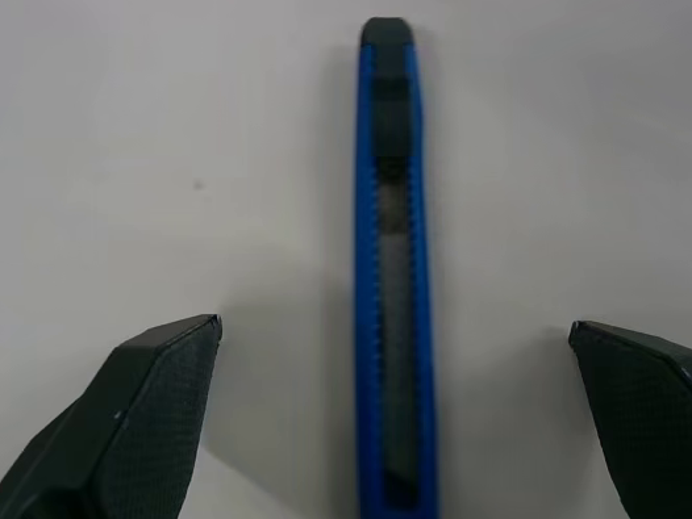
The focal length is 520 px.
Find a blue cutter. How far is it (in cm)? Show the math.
Pixel: (394, 350)
Opposite edges: (356, 304), (428, 302)
Size in the image = √((428 − 356)² + (304 − 302)²) = 72 px
True size ≈ 1.4 cm
Depth = focal length × true size ÷ size in the image = 520 × 1.4 ÷ 72 = 10.1 cm
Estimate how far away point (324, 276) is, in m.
0.111
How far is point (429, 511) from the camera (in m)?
0.090
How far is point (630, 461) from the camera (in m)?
0.080
